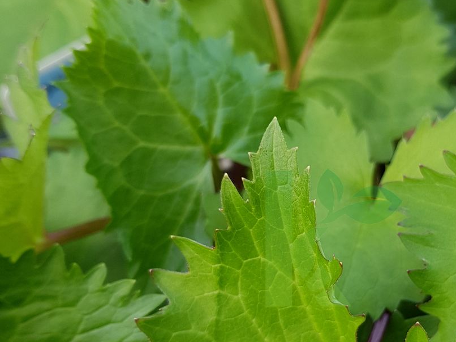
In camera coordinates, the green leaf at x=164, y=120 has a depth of 27.7 cm.
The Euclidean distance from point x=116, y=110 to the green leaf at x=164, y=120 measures 1.5 cm.
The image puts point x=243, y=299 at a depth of 22.5 cm.
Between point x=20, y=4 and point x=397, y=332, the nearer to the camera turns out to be point x=397, y=332.
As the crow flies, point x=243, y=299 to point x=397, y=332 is 5.8 cm.
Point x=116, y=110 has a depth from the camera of 27.2 cm.
